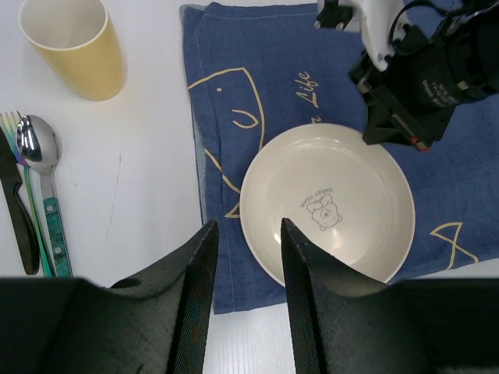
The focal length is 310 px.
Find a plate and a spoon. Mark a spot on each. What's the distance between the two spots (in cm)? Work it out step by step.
Plate: pixel (327, 206), depth ≈ 36.0 cm
Spoon: pixel (39, 149), depth ≈ 32.6 cm
Gap in the image plane ≈ 32.6 cm
Depth gap = 36.0 - 32.6 = 3.4 cm
Distance = sqrt(gap in the image plane^2 + depth gap^2) = sqrt(32.6^2 + 3.4^2) = 32.8 cm
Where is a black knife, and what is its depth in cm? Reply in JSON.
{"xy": [19, 211], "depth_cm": 31.9}
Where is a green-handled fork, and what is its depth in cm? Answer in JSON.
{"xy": [14, 125], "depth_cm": 35.1}
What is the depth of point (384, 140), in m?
0.328
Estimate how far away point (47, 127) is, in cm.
33.5
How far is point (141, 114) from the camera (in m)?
0.376
